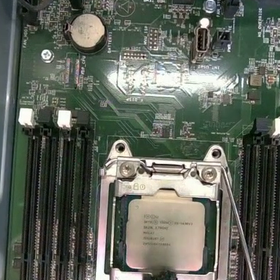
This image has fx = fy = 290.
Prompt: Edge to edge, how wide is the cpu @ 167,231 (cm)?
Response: 4.5 centimetres

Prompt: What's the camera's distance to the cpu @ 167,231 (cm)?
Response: 15.9 centimetres

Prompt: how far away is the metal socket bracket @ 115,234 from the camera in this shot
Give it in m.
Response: 0.165 metres

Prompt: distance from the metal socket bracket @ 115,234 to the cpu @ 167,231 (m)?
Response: 0.030 metres

